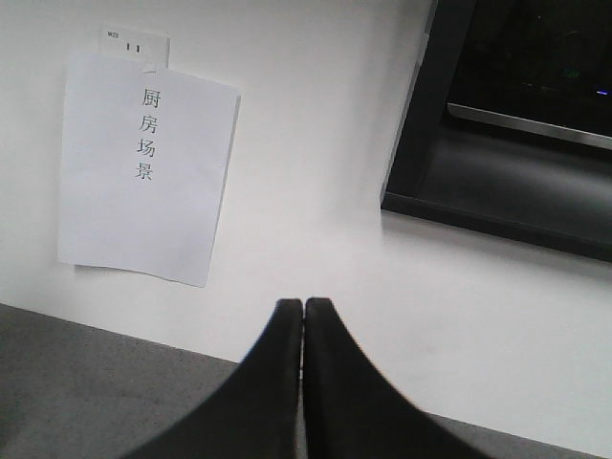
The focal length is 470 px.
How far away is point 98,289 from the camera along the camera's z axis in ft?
2.321

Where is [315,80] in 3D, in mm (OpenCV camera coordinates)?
(11, -160, 574)

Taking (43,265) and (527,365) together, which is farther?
(43,265)

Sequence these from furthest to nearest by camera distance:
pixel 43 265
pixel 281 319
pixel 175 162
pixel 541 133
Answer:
pixel 43 265
pixel 175 162
pixel 541 133
pixel 281 319

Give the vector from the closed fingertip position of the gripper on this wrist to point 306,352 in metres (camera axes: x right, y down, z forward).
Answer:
(0.000, -0.002, -0.023)

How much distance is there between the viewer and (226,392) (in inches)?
2.96

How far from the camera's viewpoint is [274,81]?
22.82 inches

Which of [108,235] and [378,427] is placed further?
[108,235]

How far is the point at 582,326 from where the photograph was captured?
62.3cm

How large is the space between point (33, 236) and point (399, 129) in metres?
0.538

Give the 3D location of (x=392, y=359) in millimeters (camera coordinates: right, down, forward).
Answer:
(122, 207, 676)

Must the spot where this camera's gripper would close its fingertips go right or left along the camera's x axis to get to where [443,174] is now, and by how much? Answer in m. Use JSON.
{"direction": "right", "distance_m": 0.156}

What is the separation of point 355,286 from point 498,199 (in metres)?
0.218

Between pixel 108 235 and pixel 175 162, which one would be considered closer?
pixel 175 162

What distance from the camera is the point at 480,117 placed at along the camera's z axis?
51.6 cm

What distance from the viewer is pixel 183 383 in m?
0.652

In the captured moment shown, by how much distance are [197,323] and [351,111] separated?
0.381 m

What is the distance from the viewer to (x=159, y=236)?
0.659 m

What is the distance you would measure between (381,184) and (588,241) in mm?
236

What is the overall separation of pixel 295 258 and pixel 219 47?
28.7 centimetres

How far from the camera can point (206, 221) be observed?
644 millimetres

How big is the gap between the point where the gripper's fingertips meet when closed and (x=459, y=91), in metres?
0.463

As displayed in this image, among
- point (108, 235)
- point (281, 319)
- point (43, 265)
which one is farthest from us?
point (43, 265)

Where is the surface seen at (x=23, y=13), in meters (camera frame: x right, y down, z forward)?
(-0.350, -0.247, 0.592)

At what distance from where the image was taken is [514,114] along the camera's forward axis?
523 millimetres

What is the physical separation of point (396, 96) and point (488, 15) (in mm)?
126

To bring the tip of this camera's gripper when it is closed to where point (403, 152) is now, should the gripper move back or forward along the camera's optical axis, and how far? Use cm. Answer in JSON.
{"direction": "forward", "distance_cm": 40.9}
